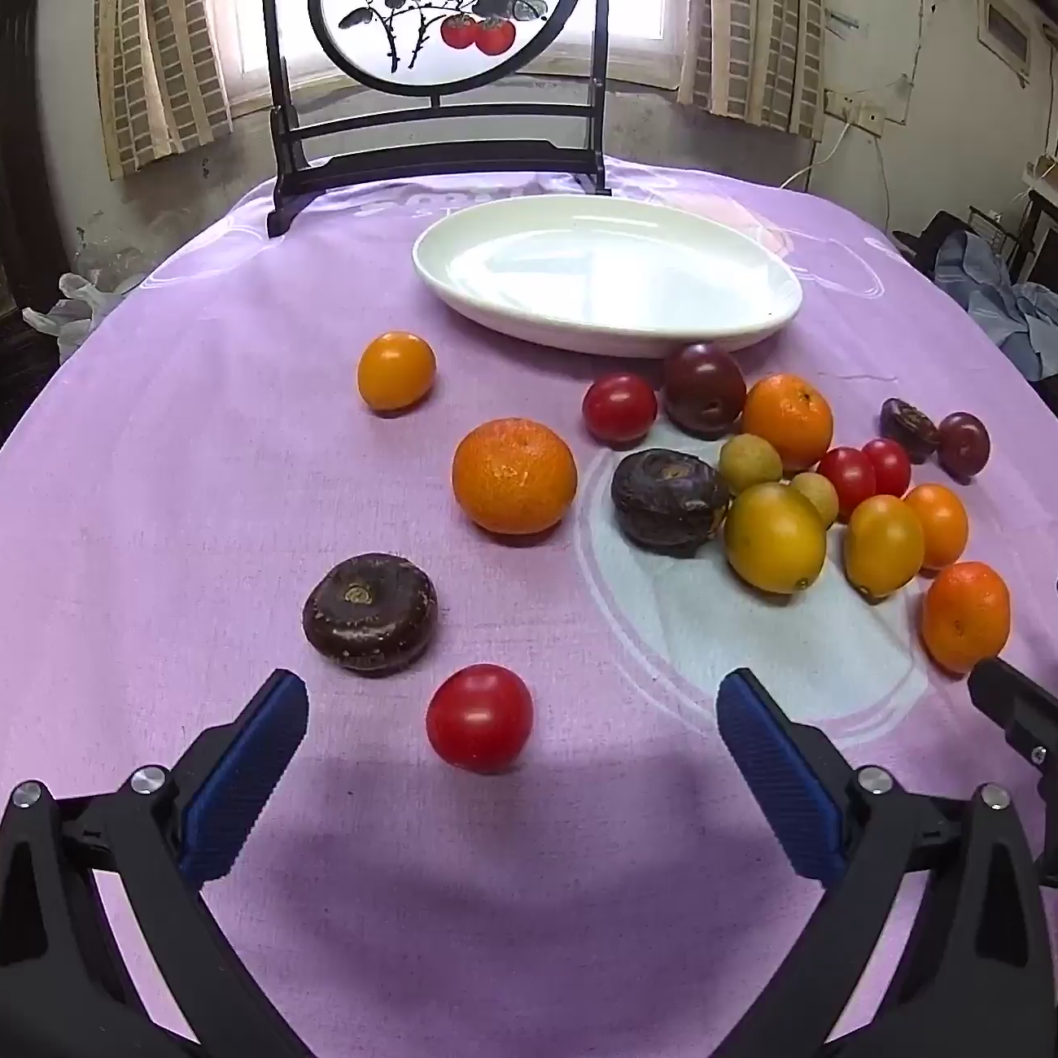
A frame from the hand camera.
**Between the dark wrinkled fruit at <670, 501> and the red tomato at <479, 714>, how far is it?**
9.3 centimetres

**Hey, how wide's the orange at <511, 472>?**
4.3 centimetres

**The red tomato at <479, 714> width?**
2.7 centimetres

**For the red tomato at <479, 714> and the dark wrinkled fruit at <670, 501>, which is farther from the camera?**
the dark wrinkled fruit

